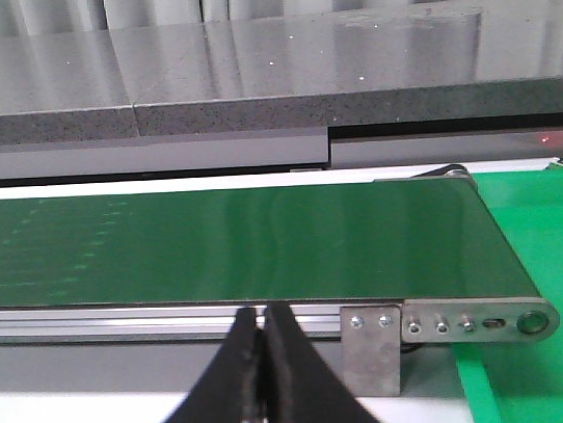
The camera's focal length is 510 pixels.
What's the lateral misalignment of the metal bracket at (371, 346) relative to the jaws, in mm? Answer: right 62 millimetres
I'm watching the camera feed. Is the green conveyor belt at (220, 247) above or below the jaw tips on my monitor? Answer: above
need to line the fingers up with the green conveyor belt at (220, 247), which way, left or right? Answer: left
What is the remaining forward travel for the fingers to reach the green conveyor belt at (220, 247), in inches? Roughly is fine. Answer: 9 inches
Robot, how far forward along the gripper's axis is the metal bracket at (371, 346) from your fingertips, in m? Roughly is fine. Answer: 0.15 metres
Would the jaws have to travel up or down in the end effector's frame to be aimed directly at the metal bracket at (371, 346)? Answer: down
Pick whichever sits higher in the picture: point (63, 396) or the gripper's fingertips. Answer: the gripper's fingertips
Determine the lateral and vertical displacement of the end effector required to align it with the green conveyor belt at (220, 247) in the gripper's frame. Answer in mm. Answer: left 31 millimetres; down 82 millimetres
